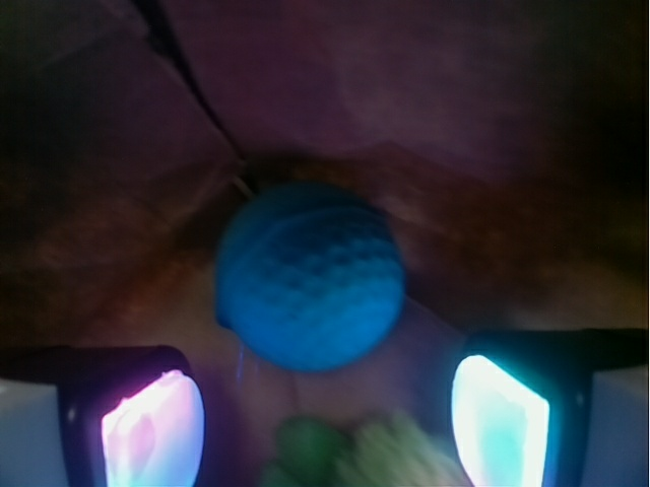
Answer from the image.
Depth of pixel (x=515, y=319) from the viewer?
A. 5 cm
B. 9 cm
B
I want to know how far pixel (x=608, y=308) is from the camera.
A. 16 cm
B. 4 cm
C. 8 cm
D. 2 cm
C
Which object has the greater depth, pixel (x=255, y=328) or pixel (x=188, y=256)?
A. pixel (x=188, y=256)
B. pixel (x=255, y=328)
A
How far from the camera would you say pixel (x=348, y=428) is?
A. 8 cm
B. 13 cm
C. 3 cm
D. 5 cm
A
Next, the distance between pixel (x=348, y=428) and pixel (x=255, y=328).
A. 4 cm
B. 6 cm
A
